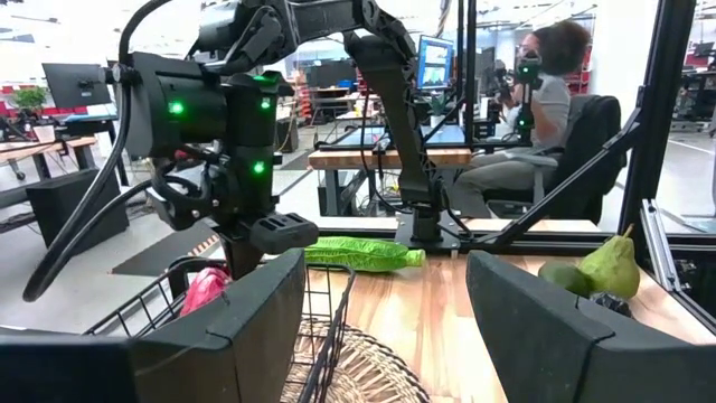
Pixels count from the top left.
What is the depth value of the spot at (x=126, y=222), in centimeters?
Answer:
~331.2cm
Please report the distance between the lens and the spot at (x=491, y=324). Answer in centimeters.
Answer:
~9.0cm
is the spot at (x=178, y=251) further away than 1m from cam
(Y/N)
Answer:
Y
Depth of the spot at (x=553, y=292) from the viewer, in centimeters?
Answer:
~7.6cm
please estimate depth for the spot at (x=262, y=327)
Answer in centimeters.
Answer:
~7.0cm
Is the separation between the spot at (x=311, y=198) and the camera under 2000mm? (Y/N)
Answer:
N
